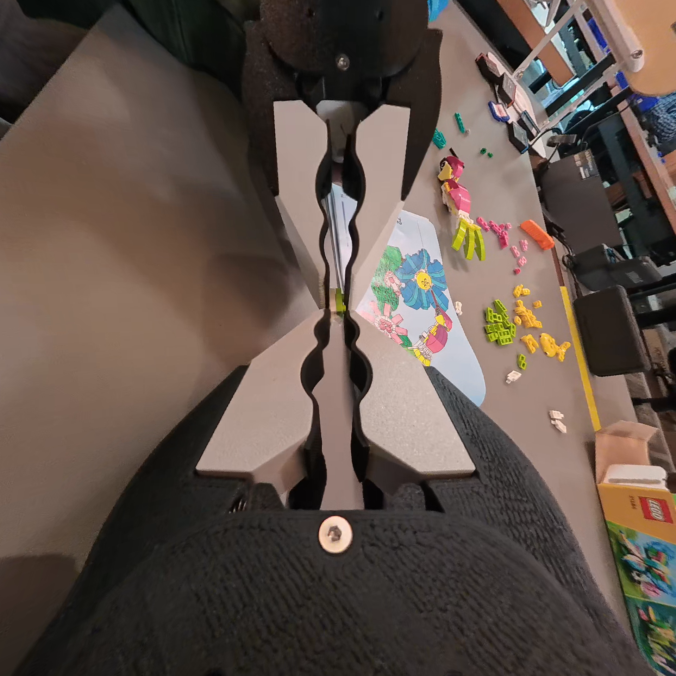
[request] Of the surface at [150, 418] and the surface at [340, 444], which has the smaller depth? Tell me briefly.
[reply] The surface at [150, 418], it seems.
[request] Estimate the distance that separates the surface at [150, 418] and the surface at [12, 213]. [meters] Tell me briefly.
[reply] Just about 0.107 metres.
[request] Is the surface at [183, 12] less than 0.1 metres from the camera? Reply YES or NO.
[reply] NO
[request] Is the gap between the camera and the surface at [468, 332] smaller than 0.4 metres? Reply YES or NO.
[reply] YES
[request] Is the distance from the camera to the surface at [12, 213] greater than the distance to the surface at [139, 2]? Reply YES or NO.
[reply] NO
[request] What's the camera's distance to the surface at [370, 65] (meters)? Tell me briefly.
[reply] About 0.125 metres.
